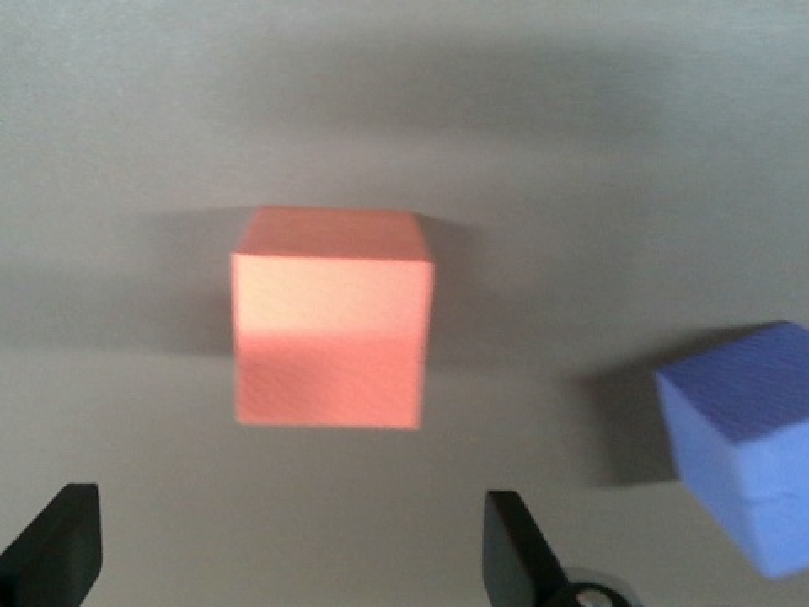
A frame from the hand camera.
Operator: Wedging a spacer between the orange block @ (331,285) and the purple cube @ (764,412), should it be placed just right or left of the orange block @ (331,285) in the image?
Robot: Right
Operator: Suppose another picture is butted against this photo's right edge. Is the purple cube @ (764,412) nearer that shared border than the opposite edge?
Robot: Yes
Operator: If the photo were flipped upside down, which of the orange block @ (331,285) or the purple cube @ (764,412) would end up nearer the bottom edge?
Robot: The orange block
